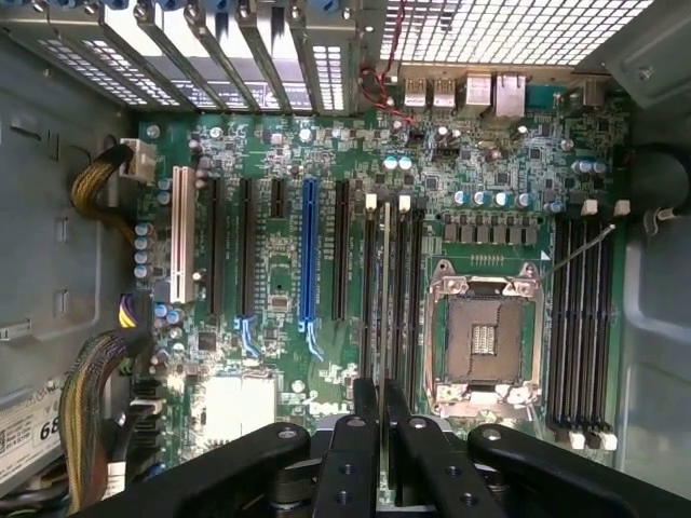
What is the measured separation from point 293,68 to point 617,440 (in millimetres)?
302

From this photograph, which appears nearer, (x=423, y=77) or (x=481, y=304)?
(x=423, y=77)

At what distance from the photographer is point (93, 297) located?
248 mm

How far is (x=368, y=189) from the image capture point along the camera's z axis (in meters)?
0.277

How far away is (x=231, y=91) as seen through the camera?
243 mm

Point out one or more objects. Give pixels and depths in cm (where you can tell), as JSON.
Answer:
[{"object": "white label", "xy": [31, 431], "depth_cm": 20.5}, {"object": "ram", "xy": [385, 313]}, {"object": "processor socket", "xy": [483, 336], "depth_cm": 27.8}]

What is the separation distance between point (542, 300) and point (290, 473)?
0.759ft

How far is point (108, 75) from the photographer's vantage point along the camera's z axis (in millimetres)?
217

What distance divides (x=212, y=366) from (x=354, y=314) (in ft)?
0.331

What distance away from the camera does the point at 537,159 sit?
0.275 metres

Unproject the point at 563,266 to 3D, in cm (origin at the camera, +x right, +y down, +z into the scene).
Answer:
(14.0, 0.1, 27.1)

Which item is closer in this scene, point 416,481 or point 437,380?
point 416,481

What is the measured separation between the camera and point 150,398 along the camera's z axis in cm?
27.9

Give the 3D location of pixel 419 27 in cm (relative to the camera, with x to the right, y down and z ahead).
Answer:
(3.5, -11.1, 19.8)

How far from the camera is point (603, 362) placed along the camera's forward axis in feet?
0.900

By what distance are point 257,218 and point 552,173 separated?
19.4cm

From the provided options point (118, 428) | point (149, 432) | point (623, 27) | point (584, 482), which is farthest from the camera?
point (149, 432)

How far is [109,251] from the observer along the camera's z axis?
261 millimetres
